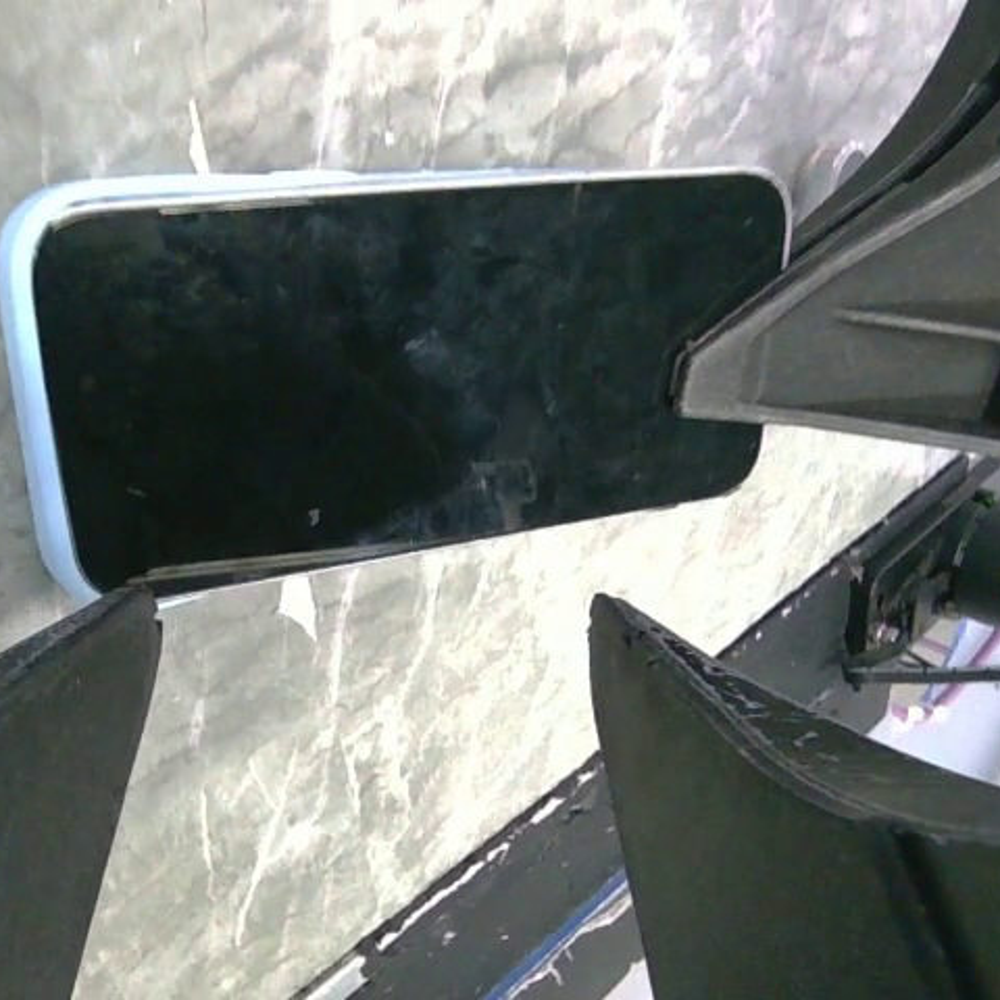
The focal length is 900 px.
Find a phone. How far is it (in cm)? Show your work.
Pixel: (344, 363)
Endpoints: (17, 396), (677, 348)
Apparent size = sqrt((677 - 17)^2 + (396 - 348)^2) = 662 px
Physical size ≈ 12.7 cm
Depth = focal length * physical size / apparent size = 900 * 12.7 / 662 = 17.3 cm
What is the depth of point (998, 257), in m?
0.184
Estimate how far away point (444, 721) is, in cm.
25.1
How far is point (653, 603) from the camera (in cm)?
30.4
